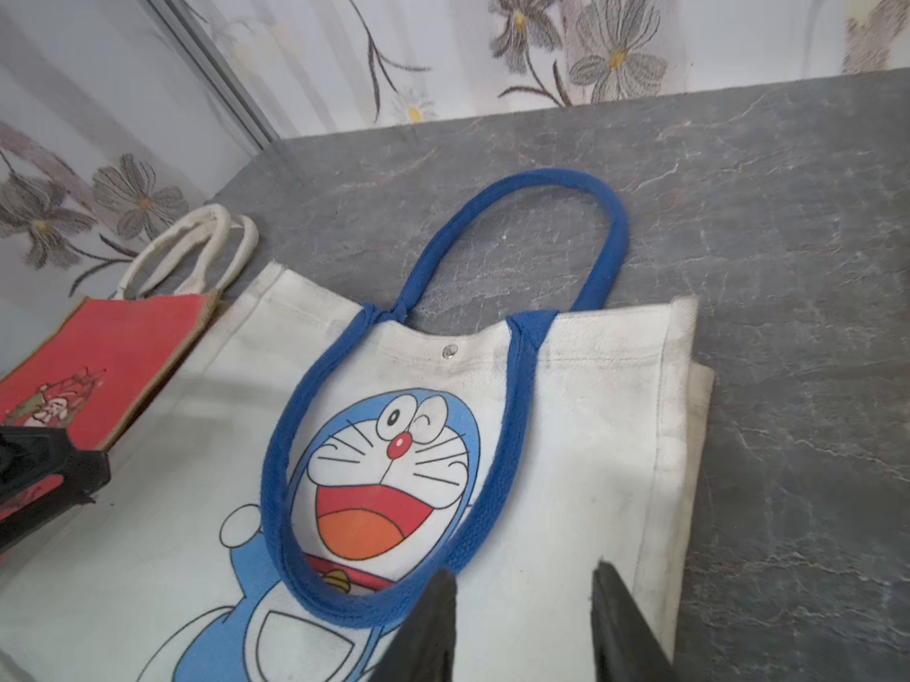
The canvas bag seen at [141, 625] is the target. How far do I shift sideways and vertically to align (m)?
left: 0.200 / down: 0.128
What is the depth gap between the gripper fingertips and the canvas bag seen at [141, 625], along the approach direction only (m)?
0.073
